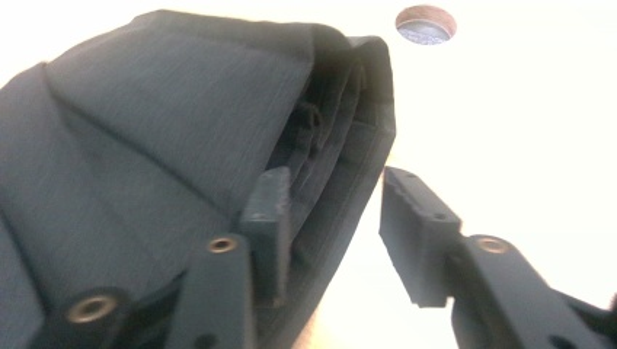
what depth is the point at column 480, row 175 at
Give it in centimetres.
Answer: 19.5 centimetres.
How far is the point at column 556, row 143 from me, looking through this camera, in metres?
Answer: 0.200 metres.
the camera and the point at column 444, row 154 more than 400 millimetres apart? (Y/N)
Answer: N.
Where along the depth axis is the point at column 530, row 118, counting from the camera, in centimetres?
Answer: 21.0 centimetres.
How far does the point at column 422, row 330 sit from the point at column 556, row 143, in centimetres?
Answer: 14.7 centimetres.
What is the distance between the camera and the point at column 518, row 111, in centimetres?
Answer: 21.3 centimetres.
